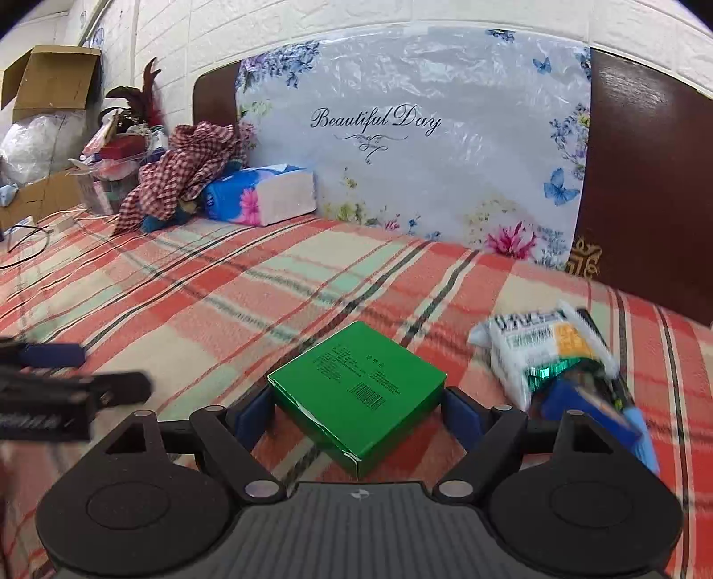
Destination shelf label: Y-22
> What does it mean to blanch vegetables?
Boil briefly, then chill in ice water
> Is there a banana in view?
No, there isn't.
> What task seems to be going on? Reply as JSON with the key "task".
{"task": "gripping a small green box"}
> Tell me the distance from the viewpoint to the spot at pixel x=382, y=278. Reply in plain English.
Relative to the camera, the spot at pixel x=382, y=278 sits at a depth of 26.1 cm.
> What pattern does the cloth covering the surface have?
Plaid stripes
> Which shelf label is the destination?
The destination shelf label is Y-22.
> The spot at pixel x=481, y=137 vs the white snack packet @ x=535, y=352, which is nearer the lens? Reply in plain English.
Measured from the camera, the closer of the spot at pixel x=481, y=137 and the white snack packet @ x=535, y=352 is the white snack packet @ x=535, y=352.
